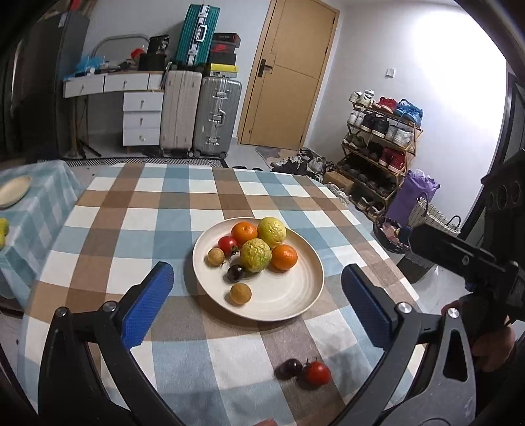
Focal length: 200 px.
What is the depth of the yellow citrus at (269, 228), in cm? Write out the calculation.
Real size ≈ 5.1 cm
Endpoints: (260, 220), (283, 241)
Size in pixels = √((283 - 260)² + (241 - 220)²) = 31 px
Distance from the camera = focal length × real size / size in pixels = 200 × 5.1 / 31 = 32.9 cm
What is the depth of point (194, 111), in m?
1.521
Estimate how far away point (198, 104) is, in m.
1.513
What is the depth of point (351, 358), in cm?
19.2
